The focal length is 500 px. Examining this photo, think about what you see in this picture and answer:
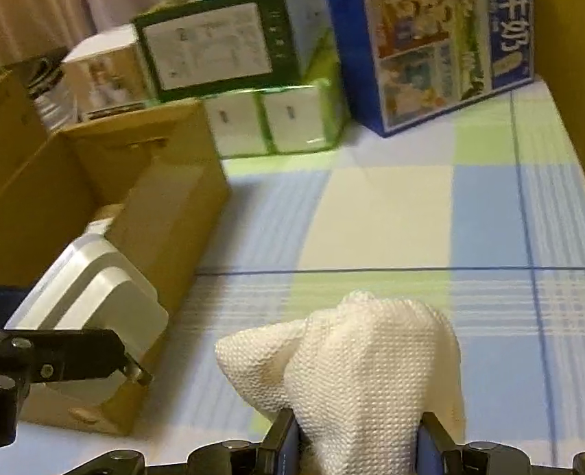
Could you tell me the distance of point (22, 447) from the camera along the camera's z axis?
396mm

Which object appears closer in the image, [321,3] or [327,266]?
[327,266]

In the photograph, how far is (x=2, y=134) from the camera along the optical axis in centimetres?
132.7

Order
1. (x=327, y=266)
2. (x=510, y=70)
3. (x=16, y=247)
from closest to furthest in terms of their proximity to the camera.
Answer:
(x=327, y=266) < (x=16, y=247) < (x=510, y=70)

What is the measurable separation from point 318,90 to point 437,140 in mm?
160

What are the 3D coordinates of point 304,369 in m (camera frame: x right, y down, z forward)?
(0.003, 0.034, 0.130)

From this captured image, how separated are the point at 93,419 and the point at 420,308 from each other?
0.333 m

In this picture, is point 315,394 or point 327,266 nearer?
point 315,394

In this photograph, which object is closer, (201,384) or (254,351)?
(254,351)

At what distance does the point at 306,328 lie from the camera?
136 millimetres

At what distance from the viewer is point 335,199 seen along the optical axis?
57.1 cm

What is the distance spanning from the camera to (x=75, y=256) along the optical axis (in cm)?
18.5

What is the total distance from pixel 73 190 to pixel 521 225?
1.776ft

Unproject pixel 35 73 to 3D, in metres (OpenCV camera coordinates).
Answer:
(-0.884, -0.575, 1.539)

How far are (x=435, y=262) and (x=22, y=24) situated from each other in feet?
6.453

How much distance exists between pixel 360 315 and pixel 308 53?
1.853 ft

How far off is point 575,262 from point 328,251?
239 millimetres

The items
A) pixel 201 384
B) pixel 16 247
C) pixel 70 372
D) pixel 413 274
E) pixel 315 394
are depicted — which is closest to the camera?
pixel 315 394

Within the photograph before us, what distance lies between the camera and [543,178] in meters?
0.522

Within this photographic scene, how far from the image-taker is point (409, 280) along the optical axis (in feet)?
1.479

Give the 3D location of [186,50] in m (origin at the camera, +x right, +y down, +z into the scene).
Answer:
(-0.135, -0.234, 0.604)

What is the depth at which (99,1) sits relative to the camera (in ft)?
5.203

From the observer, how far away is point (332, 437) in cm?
12.1
